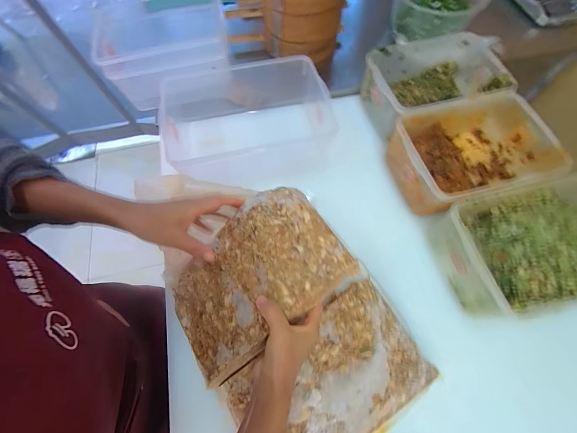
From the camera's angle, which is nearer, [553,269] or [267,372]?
[267,372]

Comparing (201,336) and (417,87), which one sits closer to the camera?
(201,336)

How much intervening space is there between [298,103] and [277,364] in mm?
565

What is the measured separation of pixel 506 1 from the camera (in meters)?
0.771

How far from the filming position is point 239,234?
0.352m

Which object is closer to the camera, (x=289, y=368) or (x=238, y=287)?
(x=289, y=368)

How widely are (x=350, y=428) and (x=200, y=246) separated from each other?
31.6cm

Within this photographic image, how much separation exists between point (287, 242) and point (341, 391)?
8.99 inches

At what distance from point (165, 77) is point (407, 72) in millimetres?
568

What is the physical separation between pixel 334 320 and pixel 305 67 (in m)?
0.507

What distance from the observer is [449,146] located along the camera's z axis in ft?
1.694

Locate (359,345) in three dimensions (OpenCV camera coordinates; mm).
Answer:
(106, 192, 372)

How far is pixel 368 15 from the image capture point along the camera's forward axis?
1.104m

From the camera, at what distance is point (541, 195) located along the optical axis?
0.454m

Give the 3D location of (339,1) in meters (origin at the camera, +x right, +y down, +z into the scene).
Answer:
(0.116, -0.482, 0.562)

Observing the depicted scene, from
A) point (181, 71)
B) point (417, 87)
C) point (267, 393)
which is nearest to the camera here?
point (267, 393)

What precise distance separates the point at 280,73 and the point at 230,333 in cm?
51.7

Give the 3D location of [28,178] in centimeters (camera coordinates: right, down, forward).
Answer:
(-28.0, -4.1, 27.0)

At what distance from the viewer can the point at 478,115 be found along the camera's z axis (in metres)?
0.543

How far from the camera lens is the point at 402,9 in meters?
0.683

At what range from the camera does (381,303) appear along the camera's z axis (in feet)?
1.335

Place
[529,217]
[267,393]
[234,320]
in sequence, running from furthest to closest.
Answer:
[529,217] → [234,320] → [267,393]

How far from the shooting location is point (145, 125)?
1477 millimetres
